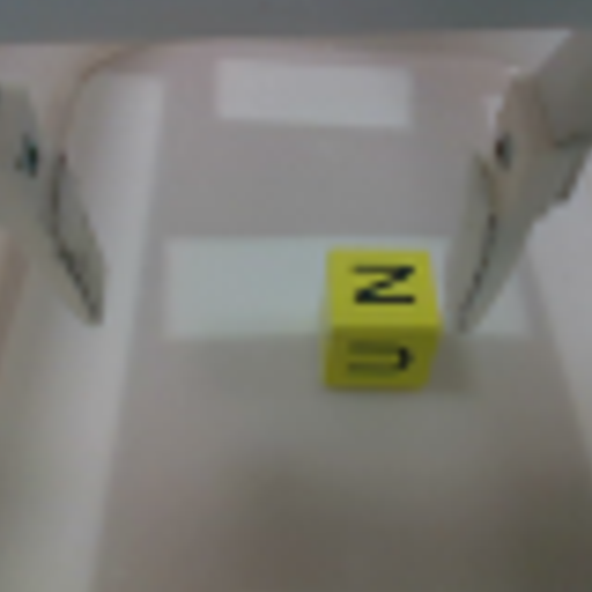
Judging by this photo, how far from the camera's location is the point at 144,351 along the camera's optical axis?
0.265 metres

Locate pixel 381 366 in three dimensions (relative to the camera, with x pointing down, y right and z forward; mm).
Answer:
(22, 27, 247)

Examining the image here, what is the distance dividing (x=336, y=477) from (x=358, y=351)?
39 millimetres

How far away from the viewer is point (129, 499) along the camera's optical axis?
23.0cm

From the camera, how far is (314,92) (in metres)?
0.371

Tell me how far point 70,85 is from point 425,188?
169 mm

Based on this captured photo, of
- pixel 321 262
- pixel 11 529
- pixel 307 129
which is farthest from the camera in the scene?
pixel 307 129

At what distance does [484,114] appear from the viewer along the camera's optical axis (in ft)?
1.206

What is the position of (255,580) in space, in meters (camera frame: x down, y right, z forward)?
(0.079, -0.011, 0.217)

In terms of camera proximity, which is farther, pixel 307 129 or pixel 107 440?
pixel 307 129

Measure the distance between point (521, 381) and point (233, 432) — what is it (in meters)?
0.100

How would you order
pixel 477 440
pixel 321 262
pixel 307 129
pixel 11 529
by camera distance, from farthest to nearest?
1. pixel 307 129
2. pixel 321 262
3. pixel 477 440
4. pixel 11 529

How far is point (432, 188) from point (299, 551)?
0.169m

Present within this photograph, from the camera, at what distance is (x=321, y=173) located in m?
0.332

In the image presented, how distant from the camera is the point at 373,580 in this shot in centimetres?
21.9

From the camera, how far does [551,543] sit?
229 mm

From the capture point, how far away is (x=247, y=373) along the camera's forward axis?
0.262 meters

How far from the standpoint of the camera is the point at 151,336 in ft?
0.882

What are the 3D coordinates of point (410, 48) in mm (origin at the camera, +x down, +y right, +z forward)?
(-127, 59, 399)

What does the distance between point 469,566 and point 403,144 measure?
0.629ft

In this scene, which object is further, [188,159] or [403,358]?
[188,159]

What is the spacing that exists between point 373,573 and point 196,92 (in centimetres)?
23.5

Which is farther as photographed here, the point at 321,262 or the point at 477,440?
the point at 321,262
